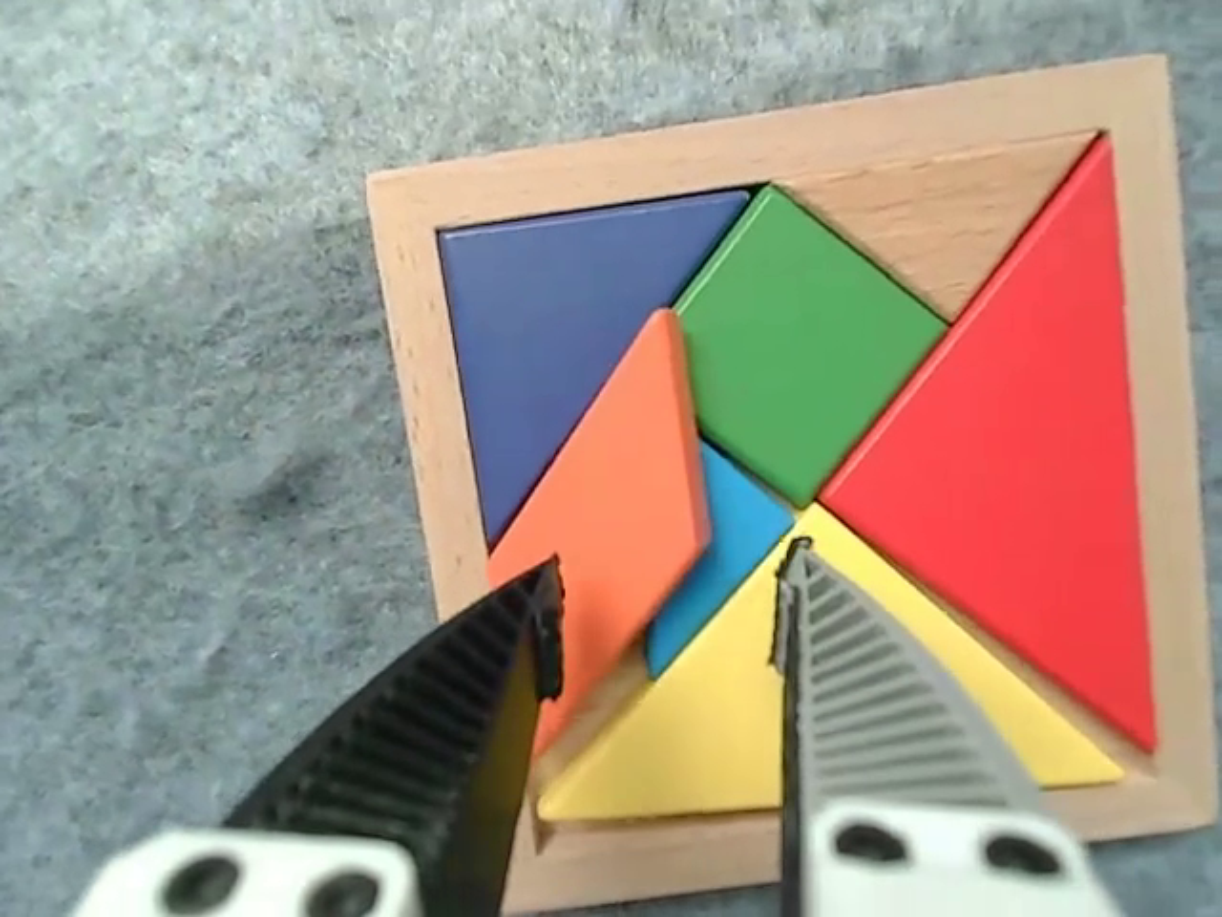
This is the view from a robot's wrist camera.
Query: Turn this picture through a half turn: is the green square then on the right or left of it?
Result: Left.
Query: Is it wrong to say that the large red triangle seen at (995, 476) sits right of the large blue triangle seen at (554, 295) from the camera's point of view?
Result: No.
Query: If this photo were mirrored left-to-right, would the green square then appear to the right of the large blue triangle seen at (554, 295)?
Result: No.
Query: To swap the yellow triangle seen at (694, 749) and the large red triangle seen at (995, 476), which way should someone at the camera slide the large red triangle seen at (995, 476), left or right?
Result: Left.
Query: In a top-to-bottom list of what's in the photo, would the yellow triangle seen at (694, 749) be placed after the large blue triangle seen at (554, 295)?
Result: Yes.
